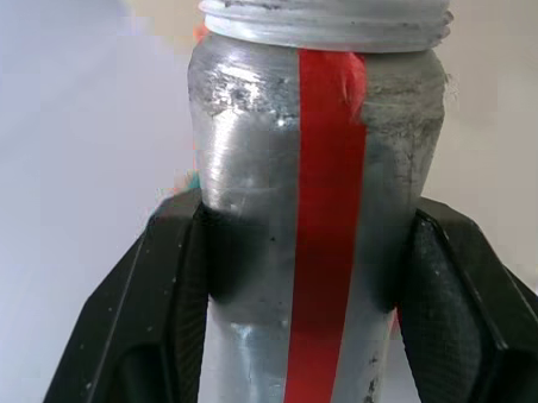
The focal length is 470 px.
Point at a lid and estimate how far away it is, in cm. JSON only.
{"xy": [283, 8], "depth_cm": 6.4}
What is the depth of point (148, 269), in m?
0.067
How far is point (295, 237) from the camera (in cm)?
7.2
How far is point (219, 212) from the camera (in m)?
0.078
